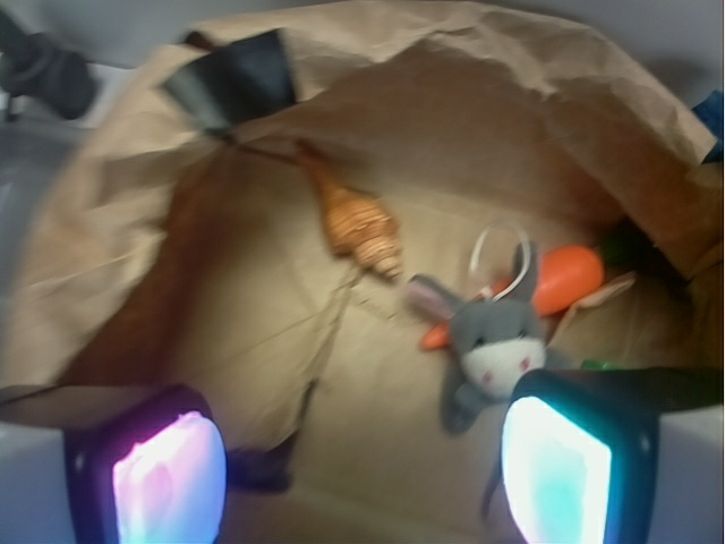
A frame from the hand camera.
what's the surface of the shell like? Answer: ridged, with a spiral
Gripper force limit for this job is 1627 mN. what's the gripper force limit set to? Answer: The gripper force limit is 1627 mN.
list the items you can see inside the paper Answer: spiral shell, grey plush donkey, orange carrot
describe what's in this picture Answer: A gripper with glowing fingertips is over crumpled brown paper holding a shell, a grey stuffed animal and an orange carrot-like item.
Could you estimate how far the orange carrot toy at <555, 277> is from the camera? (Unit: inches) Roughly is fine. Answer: 7in or so.
